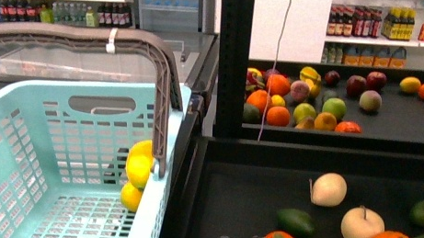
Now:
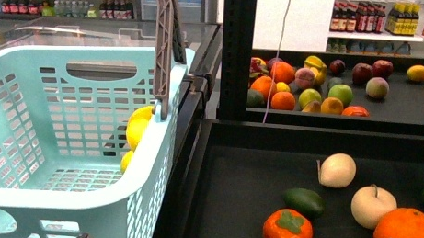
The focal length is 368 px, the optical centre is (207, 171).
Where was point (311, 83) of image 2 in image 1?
[306, 95]
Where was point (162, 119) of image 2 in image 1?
[160, 177]
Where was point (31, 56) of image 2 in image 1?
[35, 91]
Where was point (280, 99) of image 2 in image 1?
[276, 114]
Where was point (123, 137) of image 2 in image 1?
[122, 166]
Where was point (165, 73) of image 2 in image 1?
[162, 135]
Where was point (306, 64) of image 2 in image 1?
[302, 75]
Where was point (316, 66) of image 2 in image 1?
[311, 78]
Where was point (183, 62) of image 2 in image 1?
[180, 109]
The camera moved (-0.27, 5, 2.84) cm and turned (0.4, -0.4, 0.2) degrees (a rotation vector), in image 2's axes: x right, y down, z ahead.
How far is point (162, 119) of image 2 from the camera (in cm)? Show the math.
In image 1: (160, 177)
Lens distortion: small
With the camera's turn undone = (160, 177) rotated by (-0.4, 0.4, -0.2) degrees = (163, 180)
Parallax in y = 180 - 119 = 61 px
Pixels from centre = 180 - 171 = 9 px
Depth = (focal length × move down - pixels from centre × move ahead) / parallax = (368 × 5 - 9 × 2.84) / 61 = (1840 - 25.56) / 61 = 1814.44 / 61 = 29.7 cm
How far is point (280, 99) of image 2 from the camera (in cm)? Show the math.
In image 1: (276, 114)
Lens distortion: small
With the camera's turn undone = (276, 114) rotated by (-0.4, 0.4, -0.2) degrees = (278, 116)
Parallax in y = 116 - 99 = 17 px
Pixels from centre = 116 - 171 = -55 px
Depth = (focal length × move down - pixels from centre × move ahead) / parallax = (368 × 5 - (-55) × 2.84) / 17 = (1840 - (-156.2)) / 17 = 1996.2 / 17 = 117.4 cm
